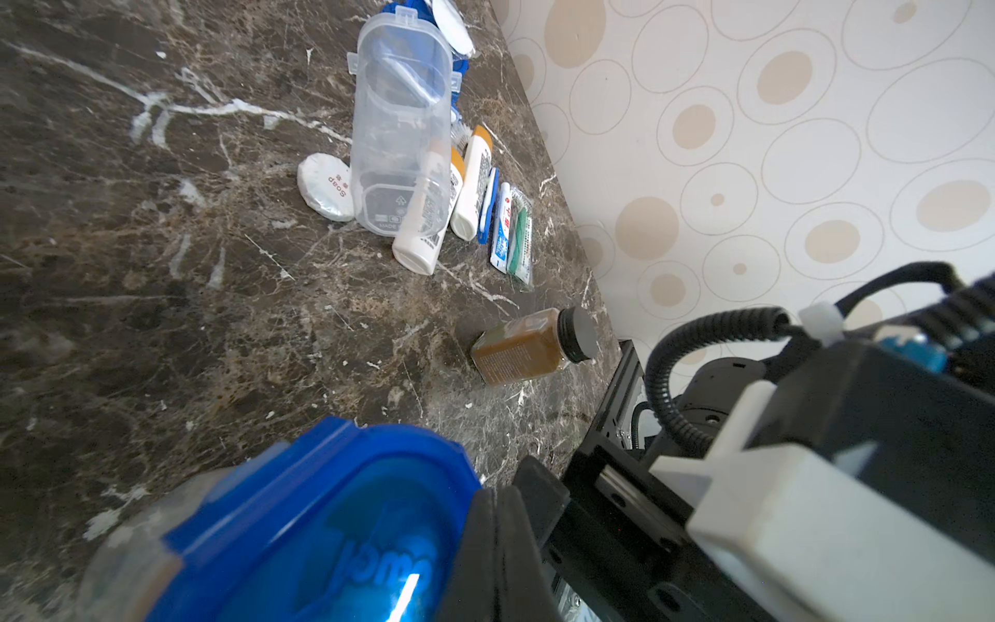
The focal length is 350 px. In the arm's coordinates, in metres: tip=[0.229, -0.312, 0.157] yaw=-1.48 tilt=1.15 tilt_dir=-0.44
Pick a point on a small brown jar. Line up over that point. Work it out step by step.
Small brown jar: at (530, 348)
Where the gripper would land: (493, 507)
Gap right in the picture ≈ 0.147 m
Gap up in the picture ≈ 0.102 m
Picture right, in the arm's axes = (cos(yaw), sin(yaw)) = (cos(-1.48), sin(-1.48)) = (0.091, -0.996)
Picture up, in the arm's axes = (-sin(yaw), cos(yaw)) = (0.996, 0.091)
Move = gap right · picture right + gap up · picture up = 0.147 · (0.091, -0.996) + 0.102 · (0.996, 0.091) = (0.115, -0.137) m
Goal = tip + move = (0.229, -0.312) + (0.115, -0.137) = (0.344, -0.449) m
Length of the move = √(0.115² + (-0.137)²) = 0.179 m
Lined up before moving (within 0.02 m)? 0.179 ≥ 0.02, so no
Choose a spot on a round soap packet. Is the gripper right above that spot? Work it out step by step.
Round soap packet: at (325, 185)
Where the gripper would land: (493, 507)
Gap right in the picture ≈ -0.018 m
Gap up in the picture ≈ 0.181 m
Picture right, in the arm's axes = (cos(yaw), sin(yaw)) = (cos(-1.48), sin(-1.48)) = (0.091, -0.996)
Picture up, in the arm's axes = (-sin(yaw), cos(yaw)) = (0.996, 0.091)
Move = gap right · picture right + gap up · picture up = -0.018 · (0.091, -0.996) + 0.181 · (0.996, 0.091) = (0.179, 0.034) m
Goal = tip + move = (0.229, -0.312) + (0.179, 0.034) = (0.408, -0.278) m
Length of the move = √(0.179² + 0.034²) = 0.182 m
Lined up (within 0.02 m)? 0.182 ≥ 0.02, so no
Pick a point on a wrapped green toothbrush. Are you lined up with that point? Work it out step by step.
Wrapped green toothbrush: at (521, 237)
Where the gripper would land: (493, 507)
Gap right in the picture ≈ 0.203 m
Gap up in the picture ≈ 0.260 m
Picture right, in the arm's axes = (cos(yaw), sin(yaw)) = (cos(-1.48), sin(-1.48)) = (0.091, -0.996)
Picture up, in the arm's axes = (-sin(yaw), cos(yaw)) = (0.996, 0.091)
Move = gap right · picture right + gap up · picture up = 0.203 · (0.091, -0.996) + 0.260 · (0.996, 0.091) = (0.277, -0.179) m
Goal = tip + move = (0.229, -0.312) + (0.277, -0.179) = (0.506, -0.491) m
Length of the move = √(0.277² + (-0.179)²) = 0.330 m
Lined up (within 0.02 m)? 0.330 ≥ 0.02, so no
